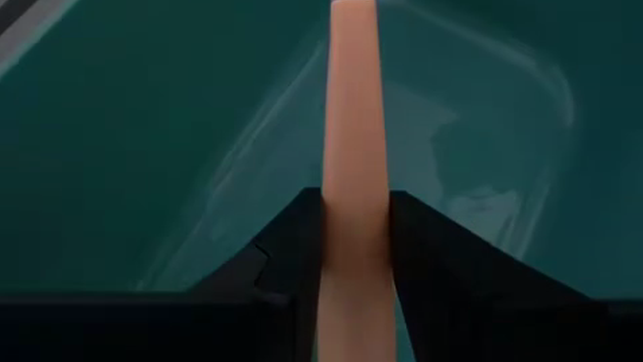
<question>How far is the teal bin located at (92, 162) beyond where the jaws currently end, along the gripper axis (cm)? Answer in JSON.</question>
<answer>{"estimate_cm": 3.2}</answer>
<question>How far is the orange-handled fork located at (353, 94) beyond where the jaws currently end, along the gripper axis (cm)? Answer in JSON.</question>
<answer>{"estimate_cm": 0.6}</answer>
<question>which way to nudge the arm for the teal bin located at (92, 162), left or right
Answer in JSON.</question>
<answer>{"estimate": "left"}</answer>
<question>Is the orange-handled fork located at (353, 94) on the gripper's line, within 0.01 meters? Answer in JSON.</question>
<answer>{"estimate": false}</answer>
